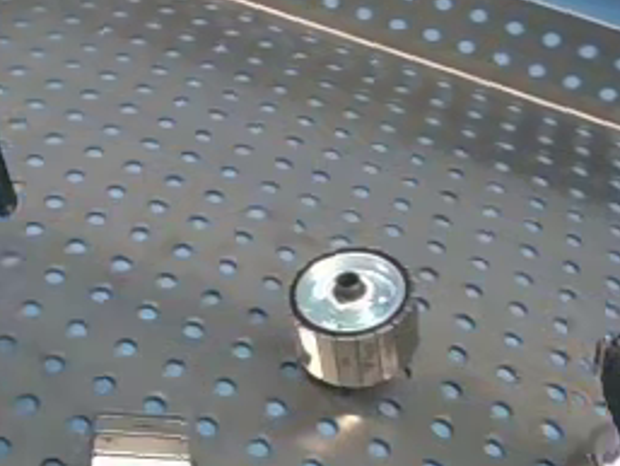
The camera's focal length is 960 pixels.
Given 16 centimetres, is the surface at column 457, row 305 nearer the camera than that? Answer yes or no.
No.
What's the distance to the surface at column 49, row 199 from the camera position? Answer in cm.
I'd say 31.4 centimetres.
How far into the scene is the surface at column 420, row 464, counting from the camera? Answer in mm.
Depth: 276 millimetres.
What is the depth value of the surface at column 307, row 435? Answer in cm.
The camera is 27.2 centimetres from the surface at column 307, row 435.
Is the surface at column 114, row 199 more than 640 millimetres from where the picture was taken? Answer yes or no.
No.
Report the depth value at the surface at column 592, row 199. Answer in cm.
I'd say 39.0 centimetres.
